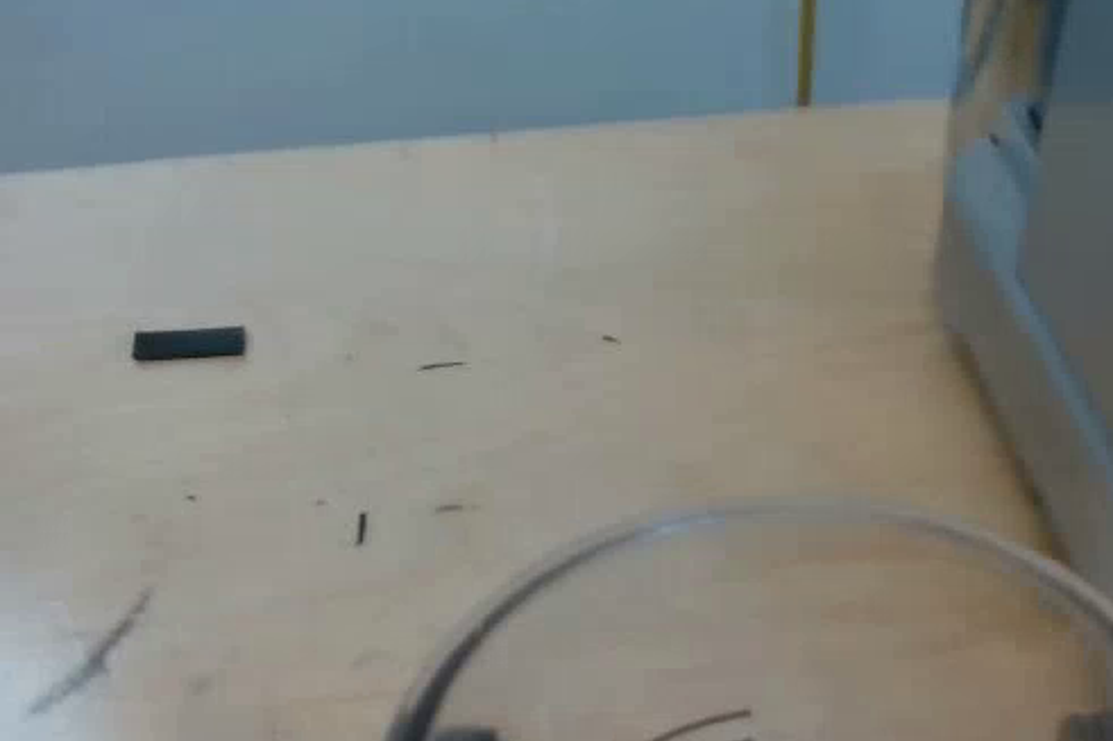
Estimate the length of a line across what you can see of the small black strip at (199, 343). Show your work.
Actual size ≈ 3.2 cm
Endpoints: (131, 348), (247, 341)
Size in pixels = √((247 − 131)² + (348 − 341)²) = 116 px
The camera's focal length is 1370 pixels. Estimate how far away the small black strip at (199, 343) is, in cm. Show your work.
Depth = focal length × actual size ÷ size in pixels = 1370 × 3.2 ÷ 116 = 37.8 cm
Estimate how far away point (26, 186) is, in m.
0.475
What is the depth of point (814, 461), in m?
0.365
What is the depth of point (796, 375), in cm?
39.3
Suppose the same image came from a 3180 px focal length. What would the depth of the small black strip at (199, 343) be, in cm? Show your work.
Depth = focal length × actual size ÷ size in pixels = 3180 × 3.2 ÷ 116 = 87.7 cm
